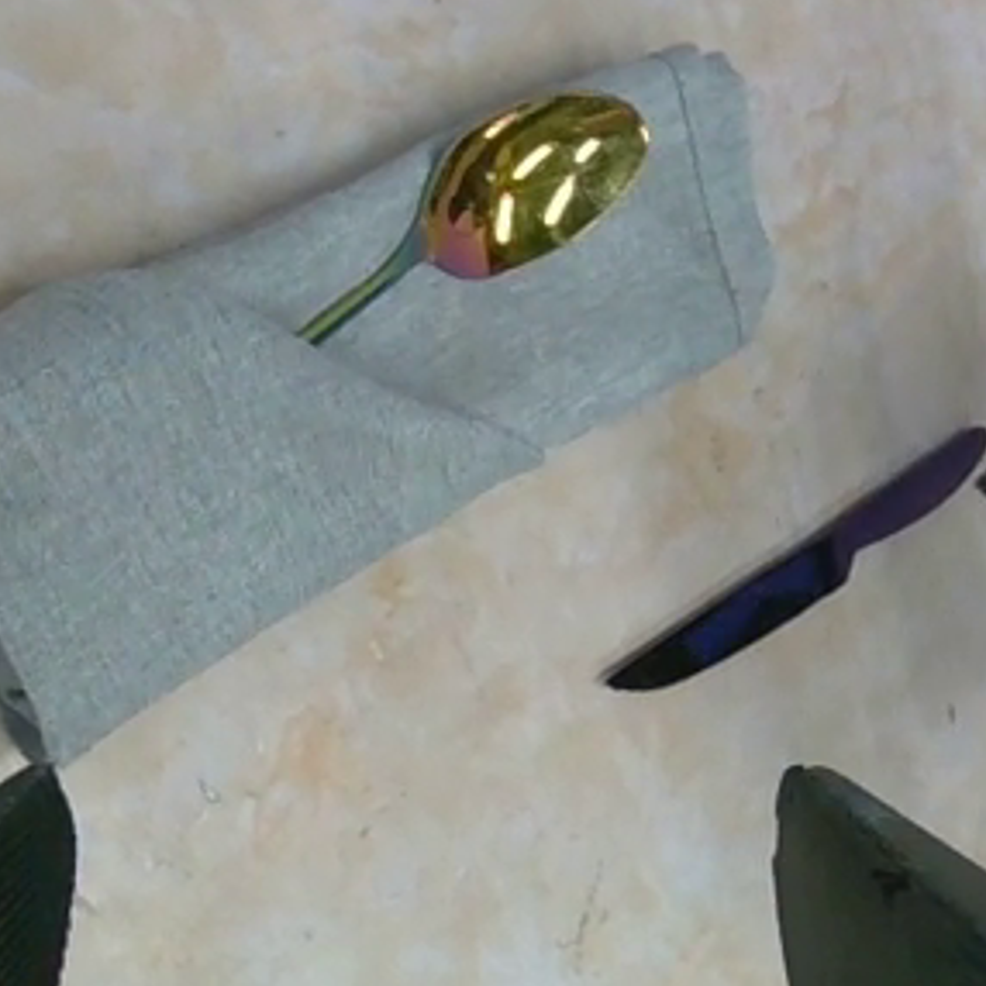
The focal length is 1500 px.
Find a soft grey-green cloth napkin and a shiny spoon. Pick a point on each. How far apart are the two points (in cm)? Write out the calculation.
Soft grey-green cloth napkin: pixel (139, 467), depth: about 30.1 cm
Shiny spoon: pixel (536, 174), depth: about 36.9 cm
Gap in the image plane: about 11.6 cm
Depth gap = 36.9 - 30.1 = 6.8 cm
Total distance = sqrt(gap in the image plane^2 + depth gap^2) = sqrt(11.6^2 + 6.8^2) = 13.4 cm
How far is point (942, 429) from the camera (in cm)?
53.7
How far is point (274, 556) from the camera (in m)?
0.327
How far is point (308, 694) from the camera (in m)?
0.363
